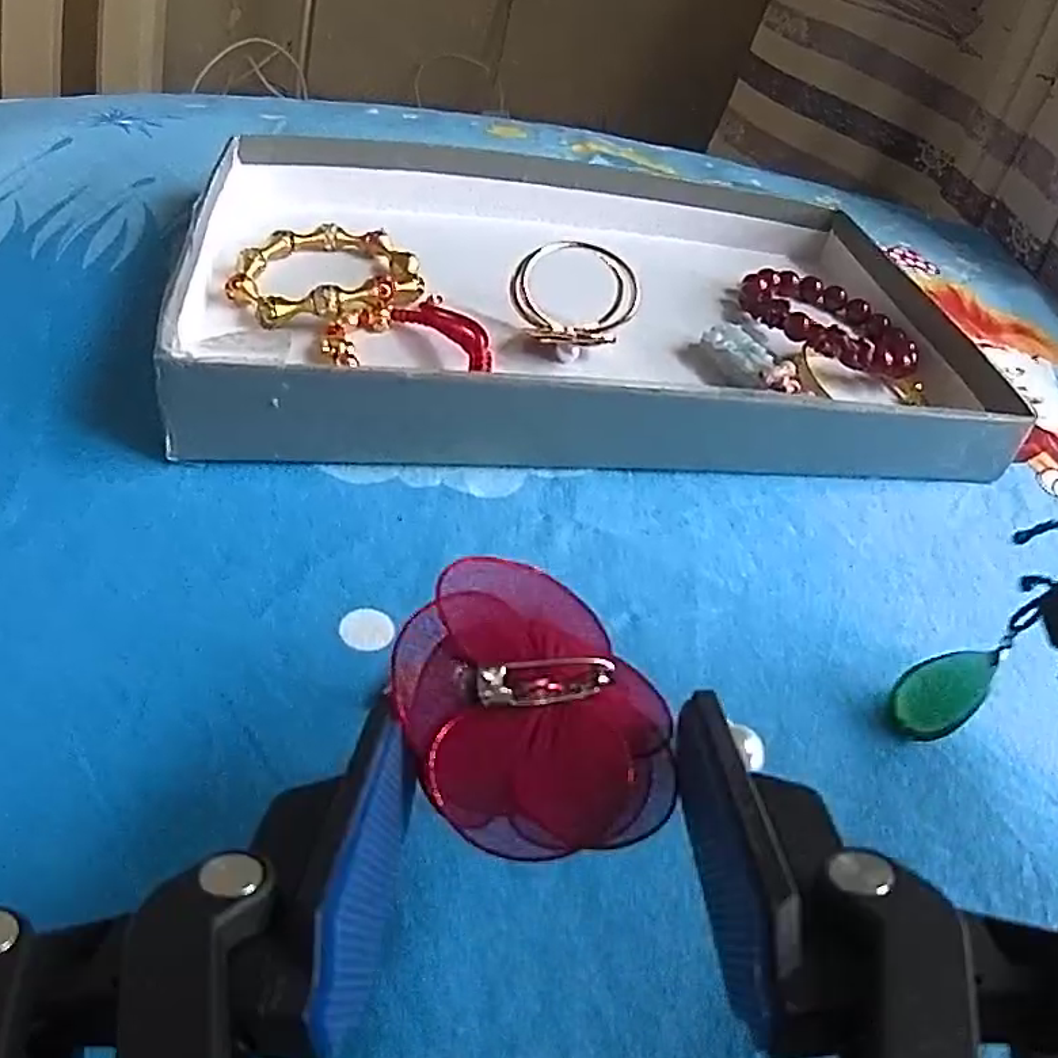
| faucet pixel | No faucet visible. |
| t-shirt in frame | 0. |
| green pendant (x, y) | <946, 696> |
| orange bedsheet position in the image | Not in this picture. |
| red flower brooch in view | 1. |
